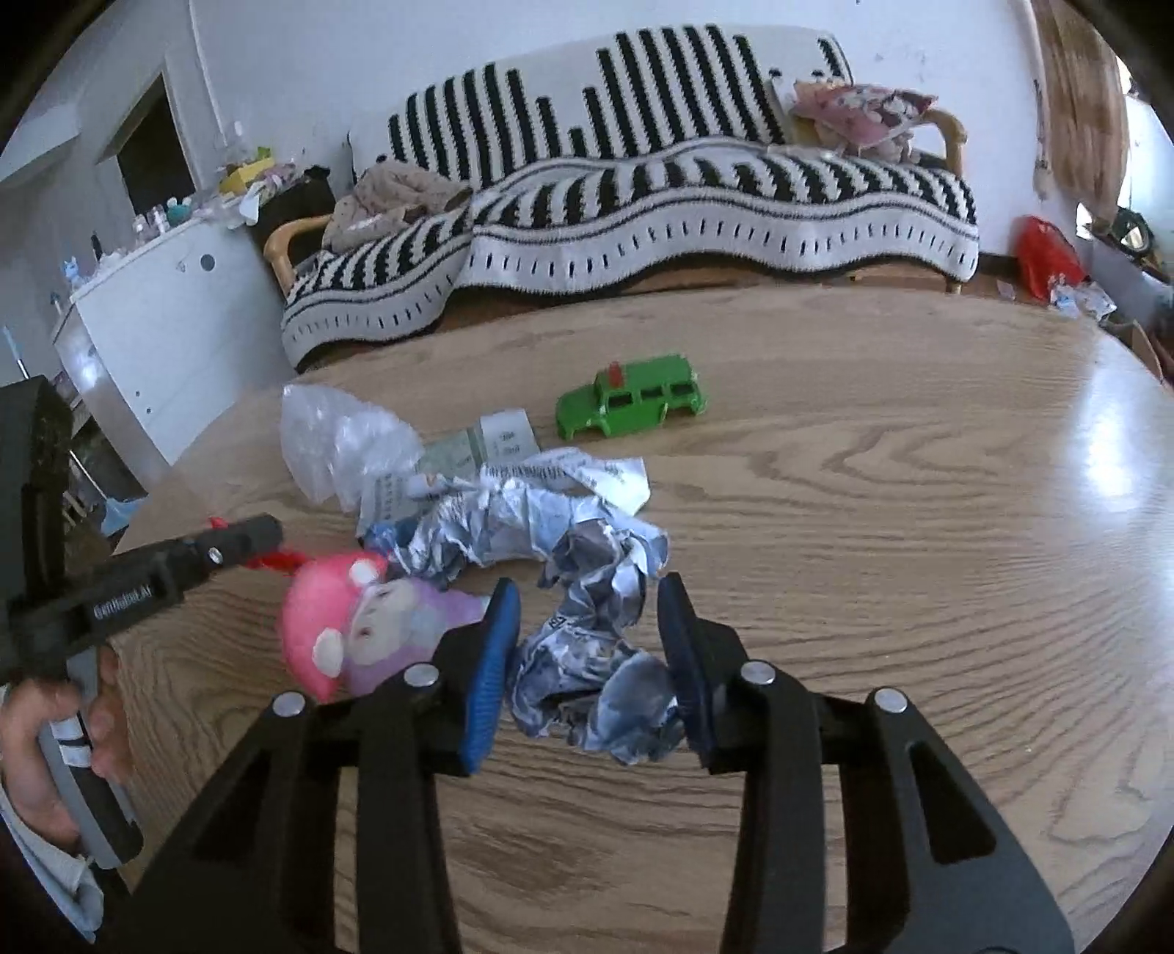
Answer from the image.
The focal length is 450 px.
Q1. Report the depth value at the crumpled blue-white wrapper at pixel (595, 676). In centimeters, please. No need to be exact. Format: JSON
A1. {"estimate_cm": 10}

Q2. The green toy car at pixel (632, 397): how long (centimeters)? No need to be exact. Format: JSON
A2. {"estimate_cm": 8}

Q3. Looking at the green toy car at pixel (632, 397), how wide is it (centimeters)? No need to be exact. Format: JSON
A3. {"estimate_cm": 4}

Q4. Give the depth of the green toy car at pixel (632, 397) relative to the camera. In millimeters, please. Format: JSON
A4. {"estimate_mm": 225}

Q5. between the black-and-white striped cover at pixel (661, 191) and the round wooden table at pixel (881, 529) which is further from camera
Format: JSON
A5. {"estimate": "black-and-white striped cover"}

